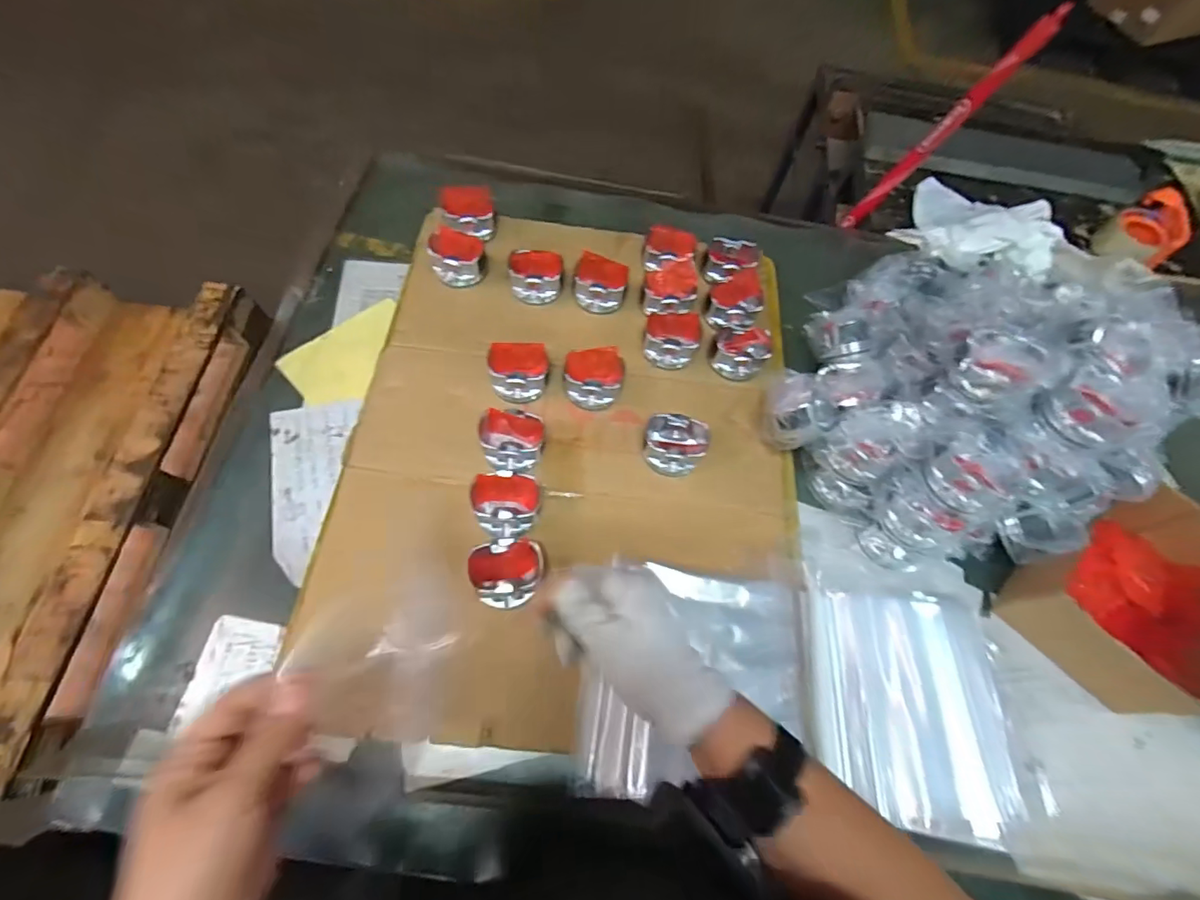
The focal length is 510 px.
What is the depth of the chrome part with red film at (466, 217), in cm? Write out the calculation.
Endpoints: (439, 213), (495, 213)
True size ≈ 7.6 cm
Size in pixels = 495 - 439 = 56 px
Distance from the camera = focal length × true size / size in pixels = 510 × 7.6 / 56 = 69.2 cm
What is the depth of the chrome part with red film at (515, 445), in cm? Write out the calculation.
Endpoints: (478, 435), (545, 435)
True size ≈ 7.4 cm
Size in pixels = 545 - 478 = 67 px
Distance from the camera = focal length × true size / size in pixels = 510 × 7.4 / 67 = 56.3 cm
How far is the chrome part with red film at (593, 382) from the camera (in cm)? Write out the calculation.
Endpoints: (593, 348), (593, 410)
True size ≈ 7.5 cm
Size in pixels = 410 - 348 = 62 px
Distance from the camera = focal length × true size / size in pixels = 510 × 7.5 / 62 = 61.7 cm
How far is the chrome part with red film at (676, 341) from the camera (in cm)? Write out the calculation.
Endpoints: (642, 340), (701, 340)
True size ≈ 7.4 cm
Size in pixels = 701 - 642 = 59 px
Distance from the camera = focal length × true size / size in pixels = 510 × 7.4 / 59 = 64.0 cm
